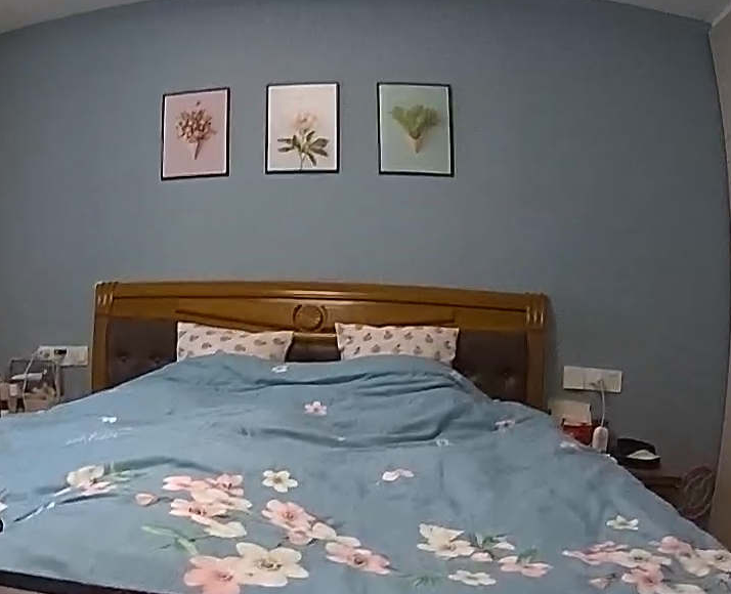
Operator: Say the depth of the surface at column 582, row 500.
a: 3.59 meters b: 0.61 meters c: 1.99 meters d: 1.10 meters
Robot: d
Operator: Estimate the camera's range to the surface at column 469, row 315.
a: 5.11 meters b: 2.38 meters
Robot: b
Operator: Which object, the surface at column 219, row 299 or the surface at column 286, row 404, has more distance to the camera?
a: the surface at column 286, row 404 b: the surface at column 219, row 299
Robot: b
